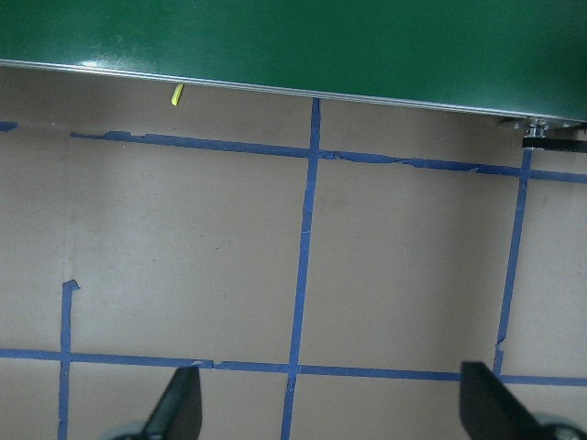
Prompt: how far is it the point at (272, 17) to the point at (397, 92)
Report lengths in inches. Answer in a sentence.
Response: The estimated distance from the point at (397, 92) to the point at (272, 17) is 5.0 inches.

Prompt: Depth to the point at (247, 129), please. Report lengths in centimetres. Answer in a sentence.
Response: Relative to the camera, the point at (247, 129) sits at a depth of 44.5 centimetres.

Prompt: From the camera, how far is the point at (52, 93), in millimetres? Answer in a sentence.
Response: The distance between the lens and the point at (52, 93) is 427 millimetres.

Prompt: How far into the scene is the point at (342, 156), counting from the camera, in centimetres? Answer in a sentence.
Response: The range from the camera to the point at (342, 156) is 45.6 centimetres.

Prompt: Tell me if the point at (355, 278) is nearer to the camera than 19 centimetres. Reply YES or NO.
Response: NO.

